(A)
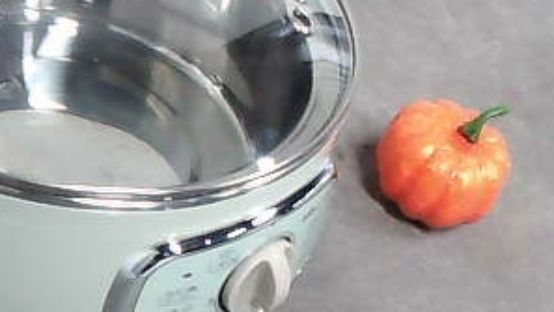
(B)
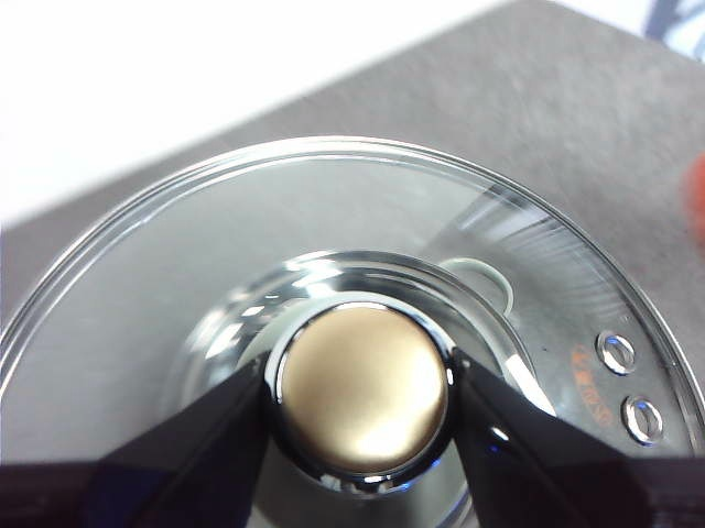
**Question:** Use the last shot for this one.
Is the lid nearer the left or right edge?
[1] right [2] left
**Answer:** [2] left

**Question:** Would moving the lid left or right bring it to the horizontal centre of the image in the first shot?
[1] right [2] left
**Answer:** [1] right

